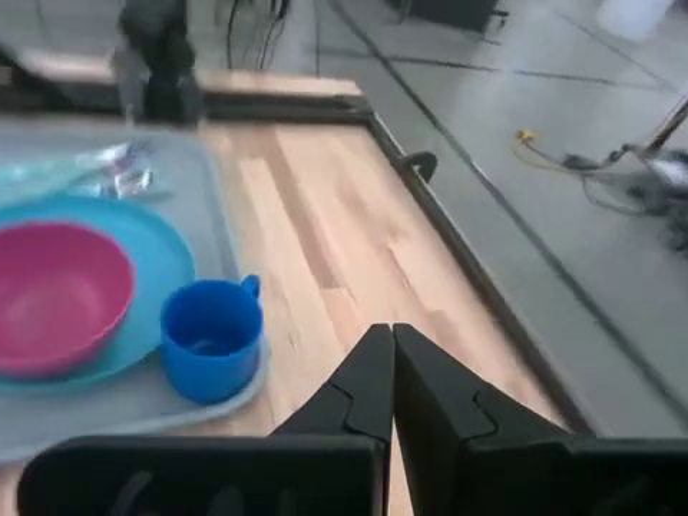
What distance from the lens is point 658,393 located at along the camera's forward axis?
185.6cm

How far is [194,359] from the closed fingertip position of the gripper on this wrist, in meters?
0.316

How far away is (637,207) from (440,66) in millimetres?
1766

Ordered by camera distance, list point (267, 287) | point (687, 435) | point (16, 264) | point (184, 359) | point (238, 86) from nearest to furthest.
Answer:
point (184, 359) < point (16, 264) < point (267, 287) < point (238, 86) < point (687, 435)

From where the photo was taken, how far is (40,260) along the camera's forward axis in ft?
1.445

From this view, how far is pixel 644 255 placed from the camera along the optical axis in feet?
8.415

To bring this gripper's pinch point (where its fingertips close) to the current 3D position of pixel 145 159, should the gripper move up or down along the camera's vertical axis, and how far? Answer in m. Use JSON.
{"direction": "up", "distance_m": 0.157}

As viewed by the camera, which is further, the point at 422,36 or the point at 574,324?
the point at 422,36

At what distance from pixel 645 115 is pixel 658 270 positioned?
2.293 meters

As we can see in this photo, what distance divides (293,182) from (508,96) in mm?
3378

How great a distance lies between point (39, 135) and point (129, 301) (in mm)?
376

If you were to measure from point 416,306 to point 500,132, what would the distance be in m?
2.865

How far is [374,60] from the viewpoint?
343.3 cm

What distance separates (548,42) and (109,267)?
5.491 meters

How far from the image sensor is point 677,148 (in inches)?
130.70

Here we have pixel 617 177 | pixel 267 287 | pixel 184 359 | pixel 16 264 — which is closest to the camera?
pixel 184 359

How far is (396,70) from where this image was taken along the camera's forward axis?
11.142 feet

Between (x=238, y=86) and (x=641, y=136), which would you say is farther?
(x=641, y=136)

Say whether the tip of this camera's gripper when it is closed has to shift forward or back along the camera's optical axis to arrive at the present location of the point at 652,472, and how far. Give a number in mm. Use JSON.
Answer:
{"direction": "back", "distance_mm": 73}

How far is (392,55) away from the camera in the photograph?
3565 mm

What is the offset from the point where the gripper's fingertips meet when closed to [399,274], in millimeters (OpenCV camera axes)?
(65, 4, 534)

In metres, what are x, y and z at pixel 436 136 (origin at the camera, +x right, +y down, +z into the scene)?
(0.569, -0.744, 2.881)

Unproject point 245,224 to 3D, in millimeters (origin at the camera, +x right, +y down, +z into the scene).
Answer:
(-132, -45, 629)

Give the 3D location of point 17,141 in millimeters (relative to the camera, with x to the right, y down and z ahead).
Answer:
(-432, -155, 617)

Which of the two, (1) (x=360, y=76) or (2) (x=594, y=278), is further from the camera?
(1) (x=360, y=76)

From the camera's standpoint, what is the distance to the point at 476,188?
2.575 metres

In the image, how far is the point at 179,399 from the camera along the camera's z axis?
17.20 inches
